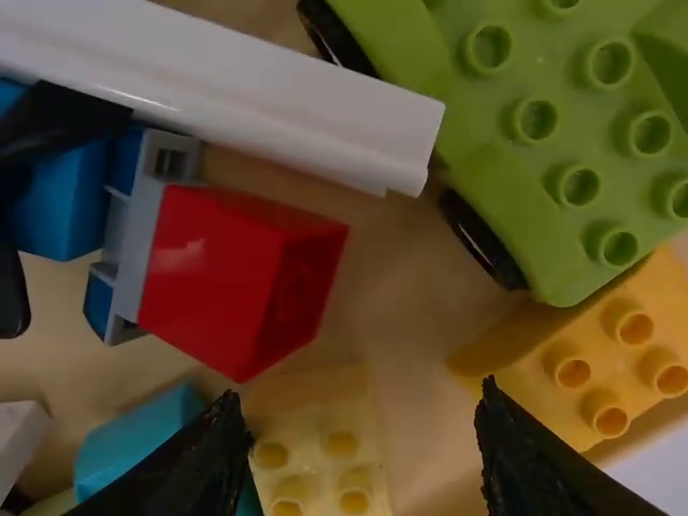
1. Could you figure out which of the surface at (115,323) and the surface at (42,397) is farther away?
the surface at (42,397)
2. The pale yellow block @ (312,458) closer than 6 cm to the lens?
no
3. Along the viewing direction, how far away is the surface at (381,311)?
11.3 cm
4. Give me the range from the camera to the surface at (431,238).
10.9 cm
